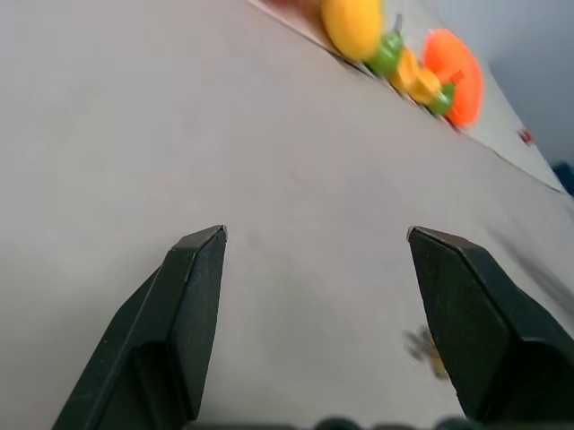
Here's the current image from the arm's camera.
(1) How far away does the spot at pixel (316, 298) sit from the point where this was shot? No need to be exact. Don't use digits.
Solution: One hundred thirty-five millimetres.
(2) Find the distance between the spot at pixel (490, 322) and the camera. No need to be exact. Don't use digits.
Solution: Sixty-four millimetres.
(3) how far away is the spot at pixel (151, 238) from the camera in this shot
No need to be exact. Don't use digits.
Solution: One hundred sixteen millimetres.
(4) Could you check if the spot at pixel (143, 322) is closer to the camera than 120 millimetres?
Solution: Yes.
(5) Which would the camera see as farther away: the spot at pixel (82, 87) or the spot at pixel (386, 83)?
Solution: The spot at pixel (386, 83).
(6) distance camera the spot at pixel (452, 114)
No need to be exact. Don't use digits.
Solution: Three hundred seventy-nine millimetres.
